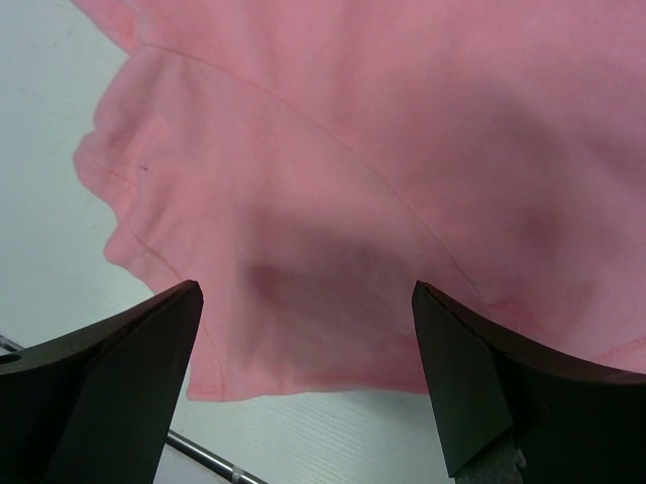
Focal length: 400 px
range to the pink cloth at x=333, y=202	153 millimetres
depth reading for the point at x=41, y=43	176 millimetres
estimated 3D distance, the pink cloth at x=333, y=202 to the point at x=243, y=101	51 millimetres
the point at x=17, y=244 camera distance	247 millimetres
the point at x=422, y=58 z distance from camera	124 millimetres
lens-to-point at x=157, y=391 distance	112 millimetres
